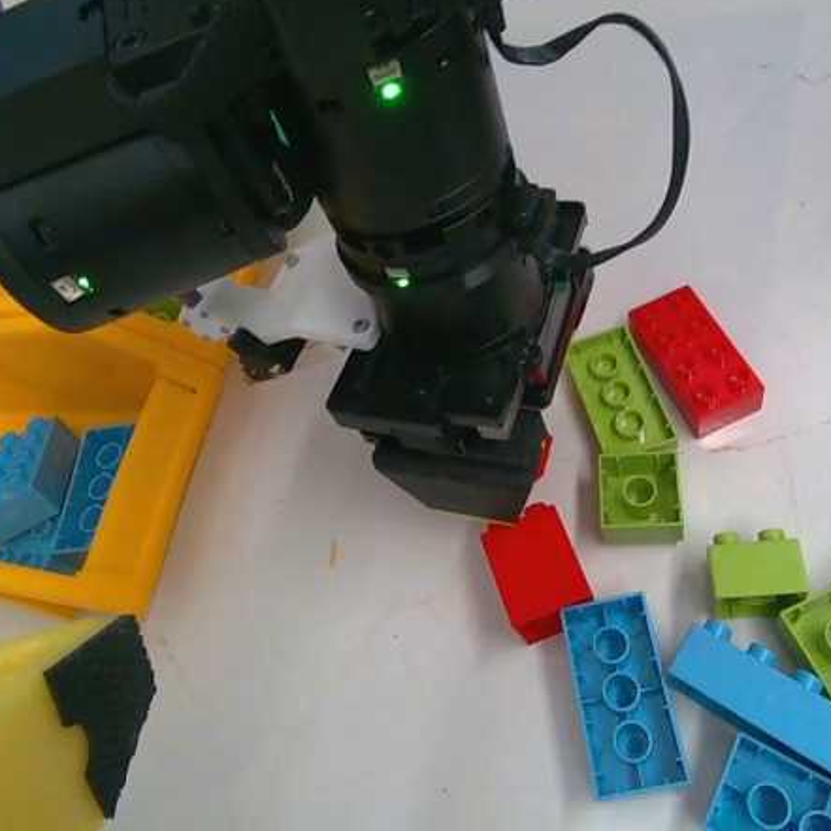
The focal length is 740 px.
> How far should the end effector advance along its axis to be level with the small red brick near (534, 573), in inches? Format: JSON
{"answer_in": 5.8}
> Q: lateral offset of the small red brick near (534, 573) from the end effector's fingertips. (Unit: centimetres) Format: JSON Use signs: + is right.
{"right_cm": 1.1}
